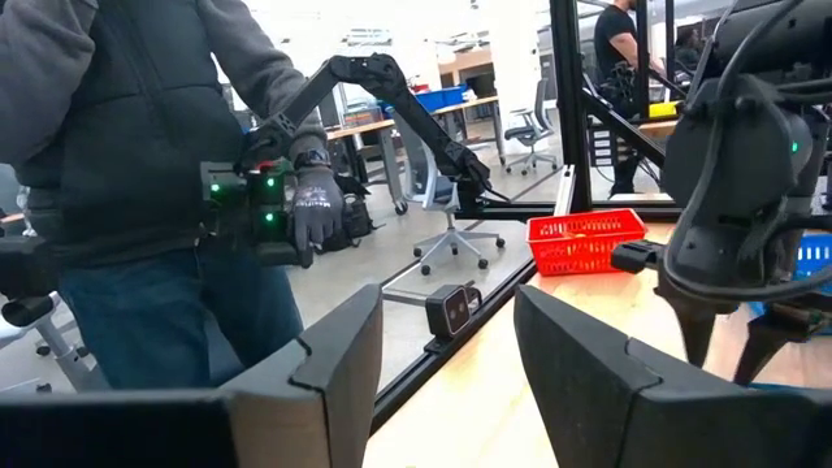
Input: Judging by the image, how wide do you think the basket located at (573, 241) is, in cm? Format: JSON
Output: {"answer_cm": 14.2}
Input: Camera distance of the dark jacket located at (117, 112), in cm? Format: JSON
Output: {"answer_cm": 51.8}
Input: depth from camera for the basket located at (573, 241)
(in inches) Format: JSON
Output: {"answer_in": 22.3}
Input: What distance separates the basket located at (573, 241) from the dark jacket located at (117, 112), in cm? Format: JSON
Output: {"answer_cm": 60.5}
